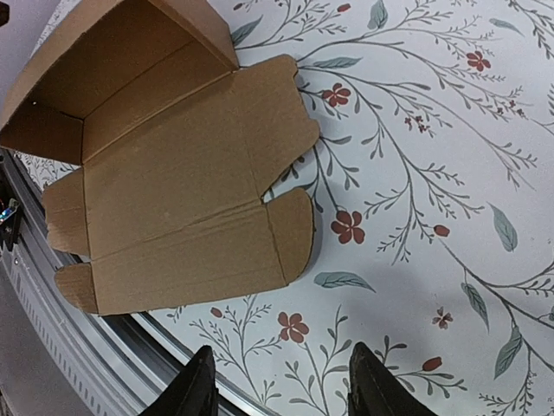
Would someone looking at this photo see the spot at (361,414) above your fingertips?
no
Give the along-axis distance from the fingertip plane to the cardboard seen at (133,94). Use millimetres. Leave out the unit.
174
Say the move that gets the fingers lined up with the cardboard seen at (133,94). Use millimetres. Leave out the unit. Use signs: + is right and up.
[-122, 81]
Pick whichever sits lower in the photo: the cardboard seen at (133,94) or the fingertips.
the fingertips
